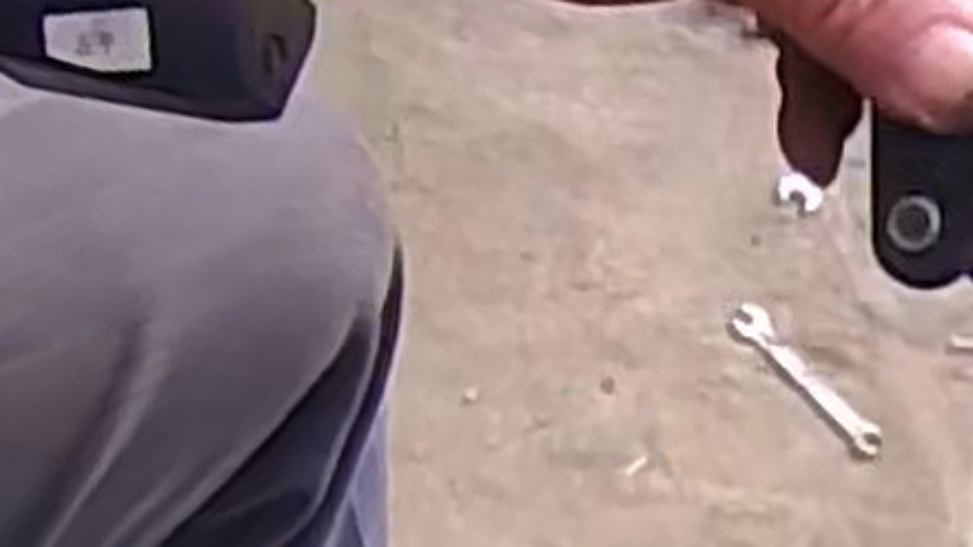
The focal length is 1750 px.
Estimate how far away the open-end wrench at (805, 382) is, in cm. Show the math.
Edges: (733, 309), (879, 453)
Actual size across the view ~ 13.0 cm
Size in pixels = sqrt((879 - 733)**2 + (453 - 309)**2) = 205 px
Distance = focal length * actual size / size in pixels = 1750 * 13.0 / 205 = 111.0 cm
